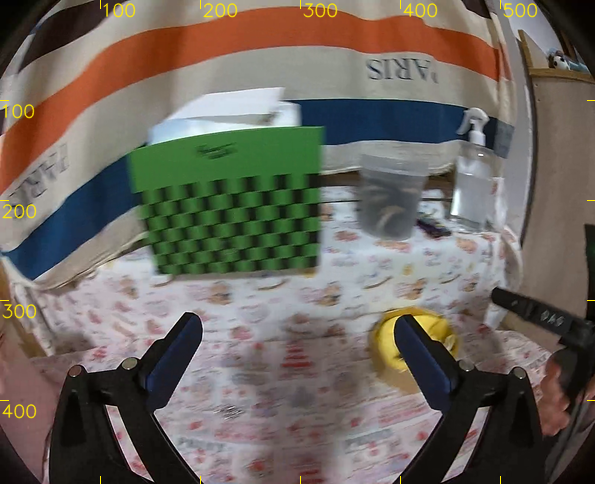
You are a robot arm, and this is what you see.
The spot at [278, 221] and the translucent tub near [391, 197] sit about 15 cm from each other.
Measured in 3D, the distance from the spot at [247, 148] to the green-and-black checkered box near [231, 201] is 5 cm.
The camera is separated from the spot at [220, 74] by 21 cm.
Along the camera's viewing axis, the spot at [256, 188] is 18 cm out.
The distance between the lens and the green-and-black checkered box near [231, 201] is 19 cm.
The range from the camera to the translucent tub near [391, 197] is 25 cm.
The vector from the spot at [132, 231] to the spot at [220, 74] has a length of 23 cm.
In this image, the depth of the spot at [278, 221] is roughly 20 cm.
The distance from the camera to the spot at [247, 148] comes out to 17 cm.
